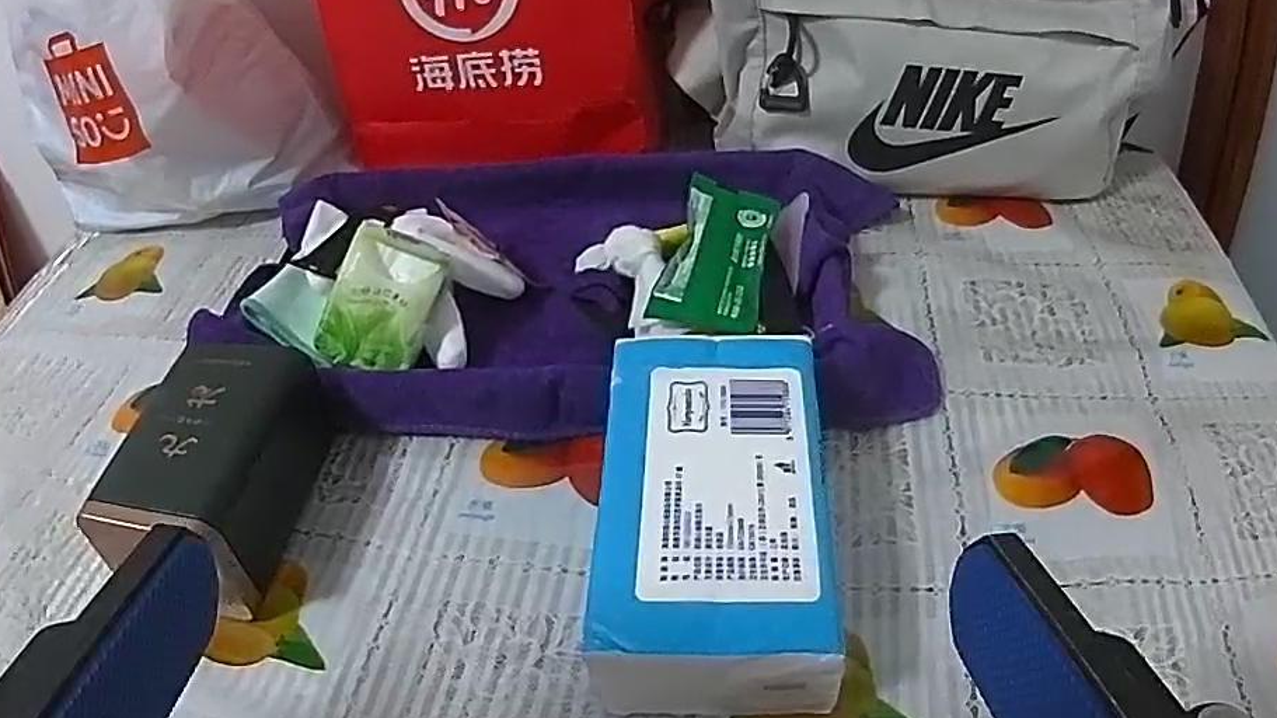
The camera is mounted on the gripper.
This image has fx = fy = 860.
Operator: Which piece, left or right, would the blue tissue pack located at column 714, row 525 land in if the picture were sliced top to bottom at a point between the light green tissue pack located at column 373, row 316 and the blue tissue pack located at column 714, row 525?
Robot: Right
Operator: Hit the purple towel located at column 412, row 390 sideways toward the nearest side edge of the frame. Which way is that, right or left?
Robot: Left
Operator: If the dark green wipes pack located at column 726, row 258 and the blue tissue pack located at column 714, row 525 were lined up directly in front of the lens without changing how far each is from it, which would be at least partly hidden, the blue tissue pack located at column 714, row 525 or the dark green wipes pack located at column 726, row 258?
Robot: The dark green wipes pack
Operator: If pixel size alone were used to judge real size, would that method overestimate or underestimate the dark green wipes pack located at column 726, row 258 relative to the blue tissue pack located at column 714, row 525?
Robot: Underestimate
